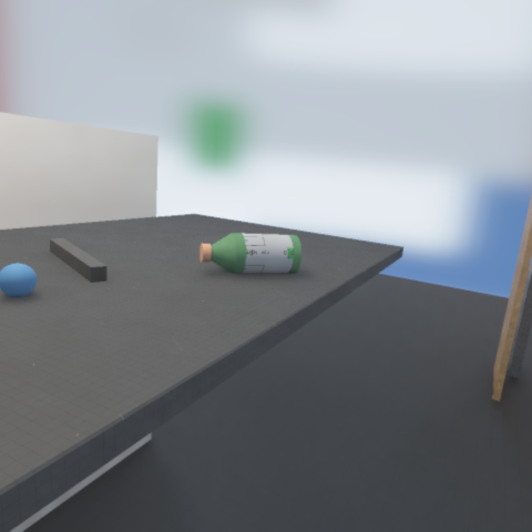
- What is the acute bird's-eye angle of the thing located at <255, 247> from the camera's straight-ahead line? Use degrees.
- 71 deg.
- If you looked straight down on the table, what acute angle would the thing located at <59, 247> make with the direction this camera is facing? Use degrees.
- 40 deg.
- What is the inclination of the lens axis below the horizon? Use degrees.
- 13 deg.
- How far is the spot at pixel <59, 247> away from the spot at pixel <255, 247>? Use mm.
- 321 millimetres.
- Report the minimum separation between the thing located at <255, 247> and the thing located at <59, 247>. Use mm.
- 143 millimetres.
